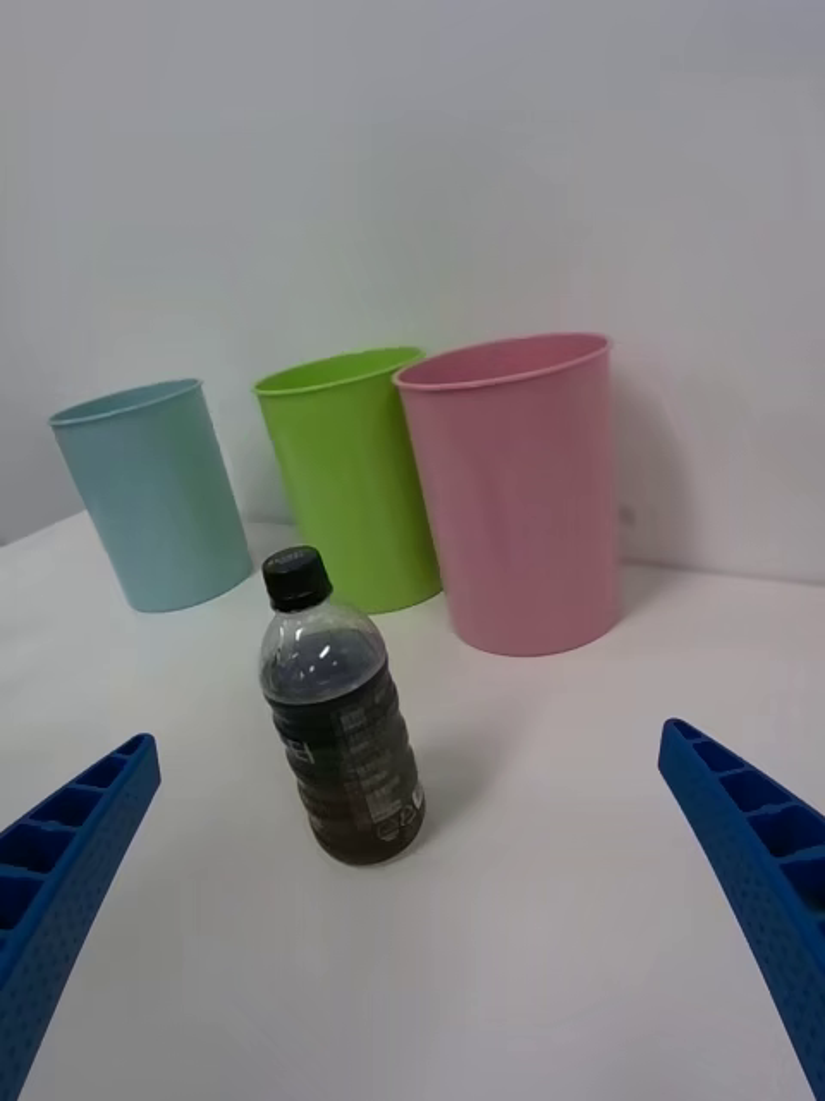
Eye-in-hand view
The pink bin at (x=519, y=492) — real length?
(A) 10.5 in
(B) 3.7 in
(C) 6.2 in
A
Width of the light blue bin at (x=153, y=492) please.
(A) 5.9 in
(B) 3.8 in
A
What's the distance between the pink bin at (x=519, y=492) and the lime green bin at (x=351, y=479)?
(A) 9.6 in
(B) 6.7 in
B
Quick question, how long is the light blue bin at (x=153, y=492)?
(A) 17.4 in
(B) 10.4 in
(C) 6.2 in
(D) 3.7 in
B
